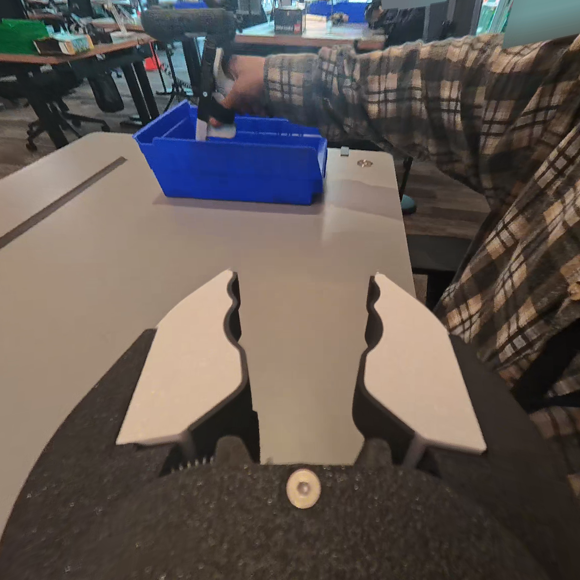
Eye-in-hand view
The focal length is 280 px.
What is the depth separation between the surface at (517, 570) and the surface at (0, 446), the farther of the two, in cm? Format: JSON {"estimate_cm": 20.4}
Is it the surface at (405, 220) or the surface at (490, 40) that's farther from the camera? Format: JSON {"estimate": "surface at (405, 220)"}
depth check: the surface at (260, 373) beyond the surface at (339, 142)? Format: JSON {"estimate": false}
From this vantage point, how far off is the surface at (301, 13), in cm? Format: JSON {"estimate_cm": 138.8}
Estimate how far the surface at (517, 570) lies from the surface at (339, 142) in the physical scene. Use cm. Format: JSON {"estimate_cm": 158.6}
